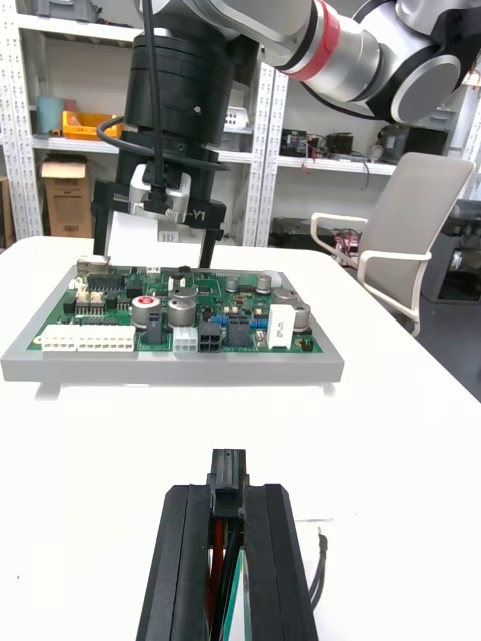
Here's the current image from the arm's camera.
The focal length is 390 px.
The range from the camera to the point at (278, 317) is 0.240 m.
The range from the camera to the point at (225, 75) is 0.328 m.
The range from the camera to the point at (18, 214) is 2.204 m.
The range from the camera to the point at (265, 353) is 0.242 m.
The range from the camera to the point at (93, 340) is 0.227 m.
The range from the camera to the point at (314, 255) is 1.008 m.
